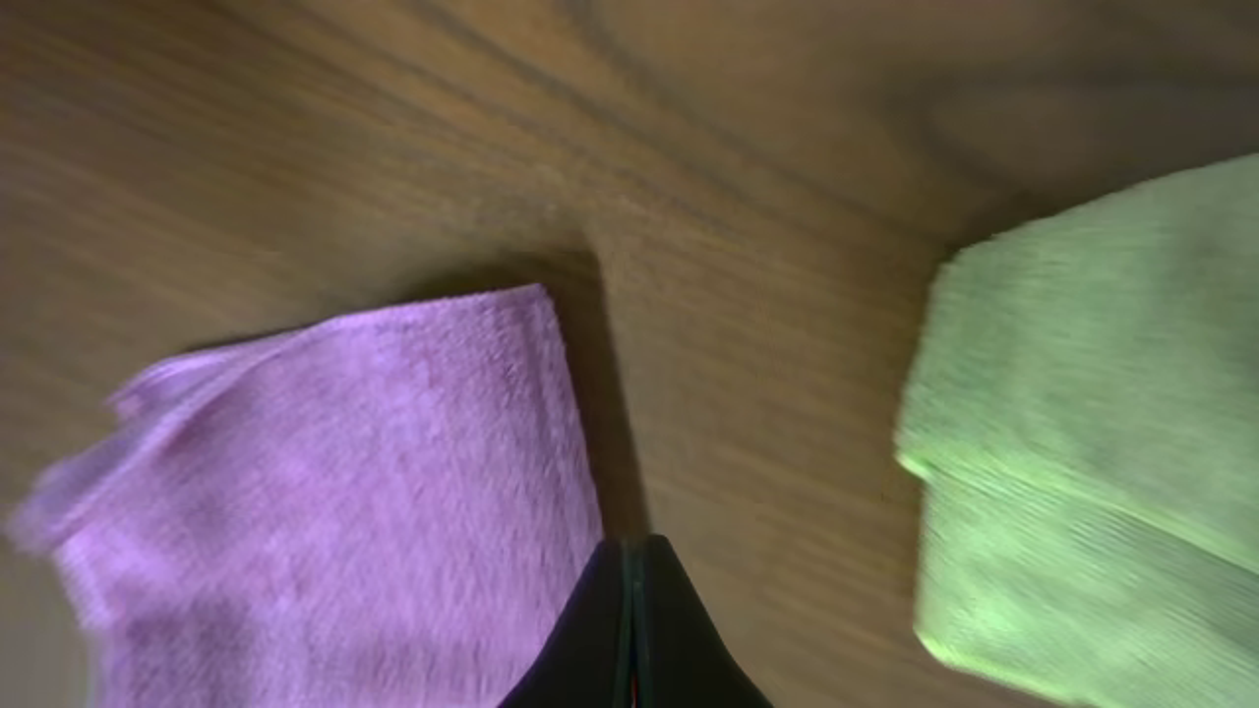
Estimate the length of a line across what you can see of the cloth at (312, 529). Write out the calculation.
Actual size ≈ 18.1 cm
Opposite edges: (63, 575), (589, 480)
Apparent size = √((589 - 63)² + (575 - 480)²) = 535 px
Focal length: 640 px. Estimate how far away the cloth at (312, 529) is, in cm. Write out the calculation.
Depth = focal length · actual size / apparent size = 640 · 18.1 / 535 = 21.7 cm
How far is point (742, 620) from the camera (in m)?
0.21
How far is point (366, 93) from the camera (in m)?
0.20
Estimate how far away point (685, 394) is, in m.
0.20
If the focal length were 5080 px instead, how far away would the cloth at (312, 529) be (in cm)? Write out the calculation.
Depth = focal length · actual size / apparent size = 5080 · 18.1 / 535 = 171.9 cm
